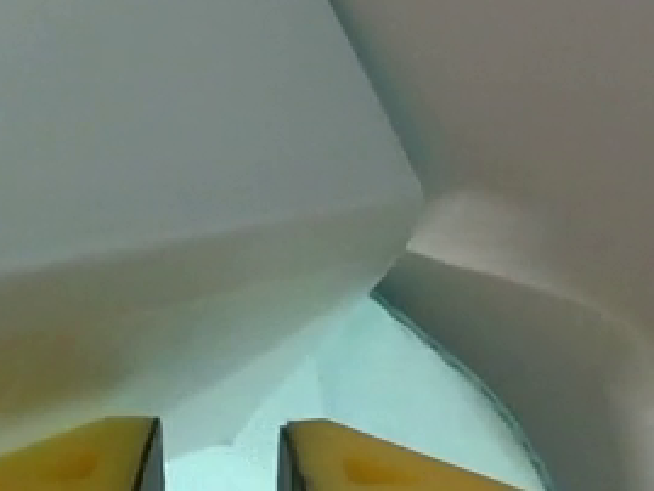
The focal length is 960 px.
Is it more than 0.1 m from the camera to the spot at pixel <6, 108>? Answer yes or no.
No.
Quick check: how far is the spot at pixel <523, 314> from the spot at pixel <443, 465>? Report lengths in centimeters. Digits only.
3.2
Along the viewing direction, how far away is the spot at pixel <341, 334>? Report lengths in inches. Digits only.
5.0
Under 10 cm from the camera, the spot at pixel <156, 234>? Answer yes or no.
Yes.
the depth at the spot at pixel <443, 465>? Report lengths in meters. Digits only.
0.084
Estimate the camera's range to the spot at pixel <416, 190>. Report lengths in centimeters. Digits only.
10.9
